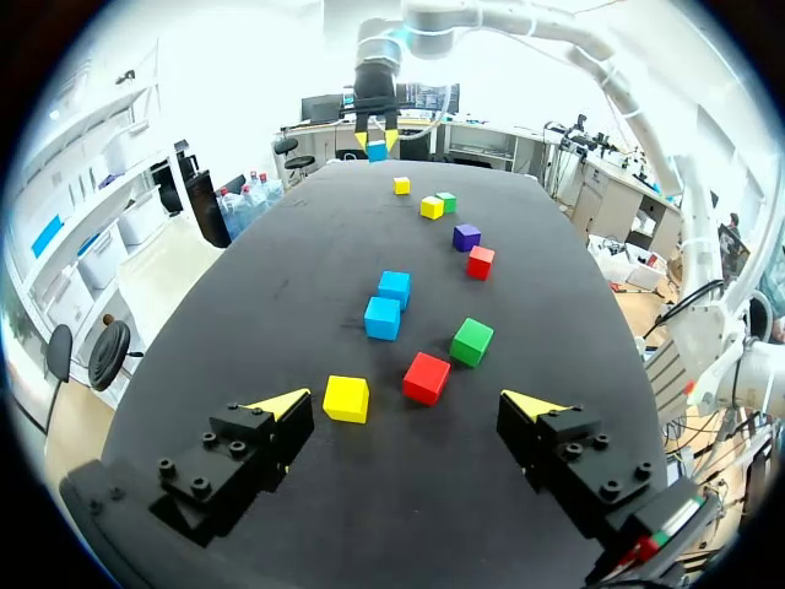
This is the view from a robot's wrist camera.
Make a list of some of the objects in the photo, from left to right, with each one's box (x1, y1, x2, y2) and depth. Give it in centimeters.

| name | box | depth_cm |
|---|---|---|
| plastic water bottle | [218, 187, 242, 241] | 154.2 |
| plastic water bottle | [260, 173, 283, 206] | 171.5 |
| black office chair | [274, 137, 315, 180] | 208.4 |
| computer monitor | [301, 94, 343, 124] | 237.1 |
| yellow cube | [323, 375, 369, 423] | 18.8 |
| yellow cube | [394, 177, 411, 195] | 52.6 |
| red cube | [404, 352, 450, 406] | 20.5 |
| yellow cube | [421, 196, 444, 220] | 43.7 |
| green cube | [435, 193, 456, 214] | 45.5 |
| green cube | [450, 318, 494, 368] | 22.7 |
| purple cube | [453, 225, 481, 252] | 36.1 |
| red cube | [466, 245, 494, 281] | 32.0 |

